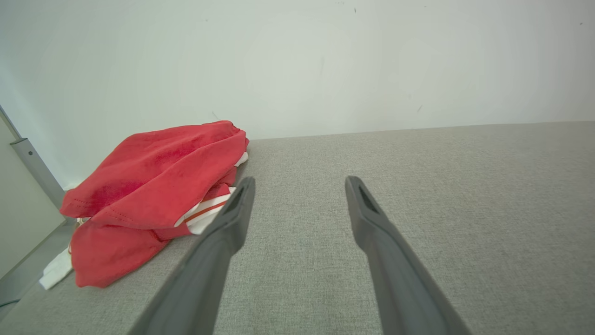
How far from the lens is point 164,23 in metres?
0.522

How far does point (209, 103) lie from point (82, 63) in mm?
353

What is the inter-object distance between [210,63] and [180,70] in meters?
0.085

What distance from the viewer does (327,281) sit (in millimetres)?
189

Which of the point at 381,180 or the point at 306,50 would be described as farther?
the point at 306,50

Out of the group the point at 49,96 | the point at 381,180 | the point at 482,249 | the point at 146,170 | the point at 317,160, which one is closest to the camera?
the point at 482,249

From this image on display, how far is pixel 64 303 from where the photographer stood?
0.655ft

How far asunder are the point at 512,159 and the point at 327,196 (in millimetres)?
268

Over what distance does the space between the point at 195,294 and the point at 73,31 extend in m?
0.821

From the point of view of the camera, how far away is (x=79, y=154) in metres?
0.699

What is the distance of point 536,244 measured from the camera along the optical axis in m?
0.189

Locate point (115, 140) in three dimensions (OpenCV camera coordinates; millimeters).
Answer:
(-553, -110, 670)

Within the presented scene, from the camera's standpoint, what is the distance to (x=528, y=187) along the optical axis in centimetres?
24.7

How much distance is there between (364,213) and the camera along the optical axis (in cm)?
8.2

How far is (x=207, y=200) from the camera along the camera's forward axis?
24.5cm

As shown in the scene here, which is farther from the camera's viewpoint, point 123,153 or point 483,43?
point 483,43

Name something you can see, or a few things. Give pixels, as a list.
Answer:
- grey metal post [32, 163]

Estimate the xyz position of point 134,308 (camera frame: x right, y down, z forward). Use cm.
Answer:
(-14.0, 11.5, 18.7)
